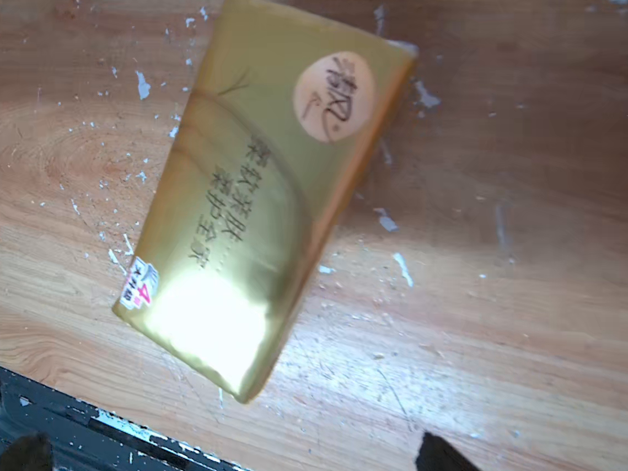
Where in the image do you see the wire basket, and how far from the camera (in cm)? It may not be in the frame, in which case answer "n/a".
n/a
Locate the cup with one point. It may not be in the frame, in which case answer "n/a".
n/a
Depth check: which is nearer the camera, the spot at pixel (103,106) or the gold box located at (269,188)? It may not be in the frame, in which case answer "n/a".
gold box located at (269,188)
